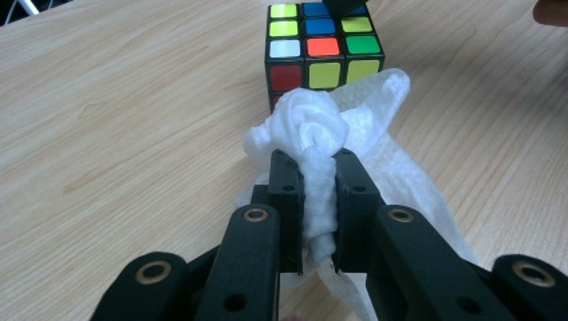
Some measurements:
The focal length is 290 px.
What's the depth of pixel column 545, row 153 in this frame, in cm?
16.3
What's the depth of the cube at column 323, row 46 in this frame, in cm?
13.5
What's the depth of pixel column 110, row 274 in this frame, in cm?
13.5
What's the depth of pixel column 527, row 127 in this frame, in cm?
17.5
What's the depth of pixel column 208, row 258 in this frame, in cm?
7.0
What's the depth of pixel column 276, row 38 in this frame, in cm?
14.2
